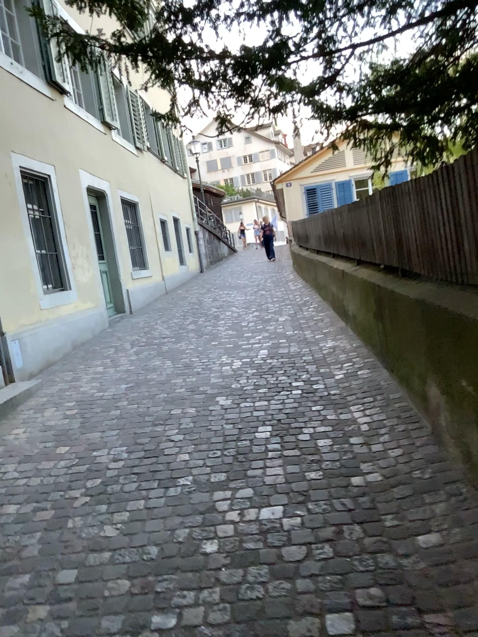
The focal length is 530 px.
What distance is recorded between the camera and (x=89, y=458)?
3.29m

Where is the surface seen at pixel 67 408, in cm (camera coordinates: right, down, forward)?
(-138, 78, 431)

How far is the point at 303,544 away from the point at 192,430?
1508mm

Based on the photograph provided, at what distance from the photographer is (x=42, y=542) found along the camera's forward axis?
2412 millimetres

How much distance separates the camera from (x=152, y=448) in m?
3.34

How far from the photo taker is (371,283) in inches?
168

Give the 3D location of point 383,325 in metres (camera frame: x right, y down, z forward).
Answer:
(1.11, 0.11, 4.05)

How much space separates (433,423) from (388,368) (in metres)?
1.23

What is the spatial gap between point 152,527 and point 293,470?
809 mm

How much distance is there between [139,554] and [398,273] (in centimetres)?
256

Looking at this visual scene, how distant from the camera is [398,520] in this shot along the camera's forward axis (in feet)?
7.38

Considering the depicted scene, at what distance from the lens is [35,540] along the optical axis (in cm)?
244

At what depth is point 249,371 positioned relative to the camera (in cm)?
482

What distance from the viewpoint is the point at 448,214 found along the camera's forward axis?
2670mm

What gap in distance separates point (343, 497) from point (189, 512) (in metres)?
0.74

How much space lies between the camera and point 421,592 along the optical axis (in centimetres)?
184

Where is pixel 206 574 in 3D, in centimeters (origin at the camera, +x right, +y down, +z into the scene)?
(-12, 102, 206)

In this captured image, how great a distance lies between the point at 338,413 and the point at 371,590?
5.52ft
